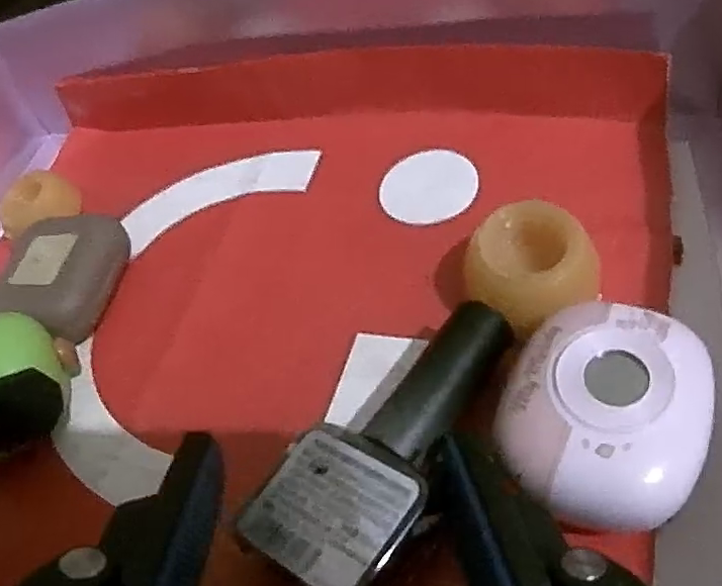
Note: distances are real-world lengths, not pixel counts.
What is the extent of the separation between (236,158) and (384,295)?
0.300 ft

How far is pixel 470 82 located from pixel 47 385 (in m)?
0.16

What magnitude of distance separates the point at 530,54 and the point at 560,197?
0.05 metres

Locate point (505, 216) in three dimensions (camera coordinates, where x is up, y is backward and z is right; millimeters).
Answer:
(20, -158, 38)

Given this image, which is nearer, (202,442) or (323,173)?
(202,442)

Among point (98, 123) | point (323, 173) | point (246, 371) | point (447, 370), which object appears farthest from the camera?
point (98, 123)

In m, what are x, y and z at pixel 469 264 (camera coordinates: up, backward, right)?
(0.007, -0.155, 0.028)

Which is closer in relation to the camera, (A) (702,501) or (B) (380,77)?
(A) (702,501)

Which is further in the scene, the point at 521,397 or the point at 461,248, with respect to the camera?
the point at 461,248

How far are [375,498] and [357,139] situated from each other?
0.458 feet

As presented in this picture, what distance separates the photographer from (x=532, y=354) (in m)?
0.13

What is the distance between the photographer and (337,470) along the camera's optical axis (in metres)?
0.12

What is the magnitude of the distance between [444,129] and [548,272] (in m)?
0.08

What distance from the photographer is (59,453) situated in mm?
161

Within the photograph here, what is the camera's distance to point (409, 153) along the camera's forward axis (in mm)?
208

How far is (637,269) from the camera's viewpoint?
159mm

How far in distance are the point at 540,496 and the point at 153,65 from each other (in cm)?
21.9

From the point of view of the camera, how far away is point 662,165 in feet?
0.58

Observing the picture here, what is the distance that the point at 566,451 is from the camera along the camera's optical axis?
0.11 m

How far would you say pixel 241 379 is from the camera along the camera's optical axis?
16.8cm

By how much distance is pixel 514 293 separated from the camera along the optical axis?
145 mm

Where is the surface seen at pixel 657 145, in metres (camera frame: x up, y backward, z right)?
(0.047, -0.182, 0.097)

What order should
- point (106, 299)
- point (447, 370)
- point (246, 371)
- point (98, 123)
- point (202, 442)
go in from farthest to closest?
point (98, 123) → point (106, 299) → point (246, 371) → point (447, 370) → point (202, 442)
